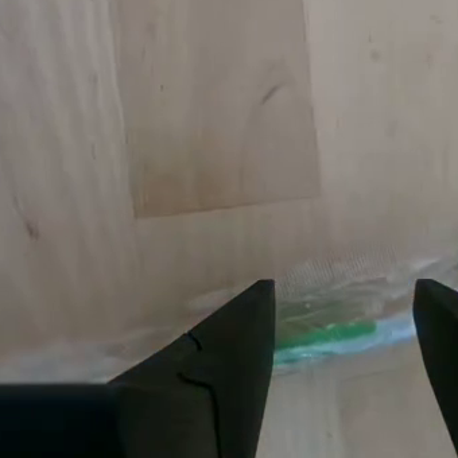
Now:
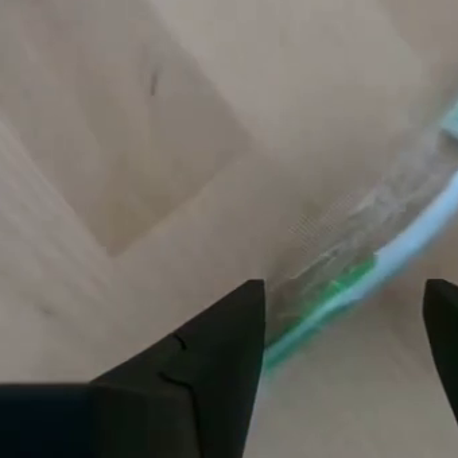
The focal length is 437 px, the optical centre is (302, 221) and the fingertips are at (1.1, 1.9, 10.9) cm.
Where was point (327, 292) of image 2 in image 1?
[325, 333]
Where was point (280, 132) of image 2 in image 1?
[349, 186]
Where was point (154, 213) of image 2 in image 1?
[198, 198]
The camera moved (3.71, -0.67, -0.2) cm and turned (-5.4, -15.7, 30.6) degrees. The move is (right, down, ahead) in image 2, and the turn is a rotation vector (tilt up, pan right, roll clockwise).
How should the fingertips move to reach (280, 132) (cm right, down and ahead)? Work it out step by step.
Match in image 1: (349, 186)
Lens distortion: small
Corrected for the turn = (349, 186) rotated by (5.4, 15.7, -30.6) degrees = (434, 89)
Parallax in x = 434 − 280 = 154 px
Pixels from centre = 434 − 302 = 132 px
Depth = (focal length × move right − pixels from centre × move ahead) / parallax = (437 × 3.71 − 132 × (-0.2)) / 154 = (1621.27 − (-26.4)) / 154 = 1647.67 / 154 = 10.7 cm
Right of the camera = (x − centre x) × depth / focal length = (280 − 302) × 10.7 / 437 = -0.5 cm
Down from the camera = (y − centre y) × depth / focal length = (132 − 221) × 10.7 / 437 = -2.2 cm
Offset = (right, down, depth) − fingertips = (-0.5, -2.2, 10.7) − (1.1, 1.9, 10.9) = (-1.6, -4.1, -0.2) cm
Between the fingers? no
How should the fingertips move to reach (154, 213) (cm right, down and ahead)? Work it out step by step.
Match in image 1: (198, 198)
Lens distortion: small
Corrected for the turn = (198, 198) rotated by (5.4, 15.7, -30.6) degrees = (306, 183)
Parallax in x = 306 − 154 = 152 px
Pixels from centre = 306 − 302 = 4 px
Depth = (focal length × move right − pixels from centre × move ahead) / parallax = (437 × 3.71 − 4 × (-0.2)) / 152 = (1621.27 − (-0.8)) / 152 = 1622.07 / 152 = 10.7 cm
Right of the camera = (x − centre x) × depth / focal length = (154 − 302) × 10.7 / 437 = -3.6 cm
Down from the camera = (y − centre y) × depth / focal length = (213 − 221) × 10.7 / 437 = -0.2 cm
Offset = (right, down, depth) − fingertips = (-3.6, -0.2, 10.7) − (1.1, 1.9, 10.9) = (-4.7, -2.1, -0.2) cm
Between the fingers? no
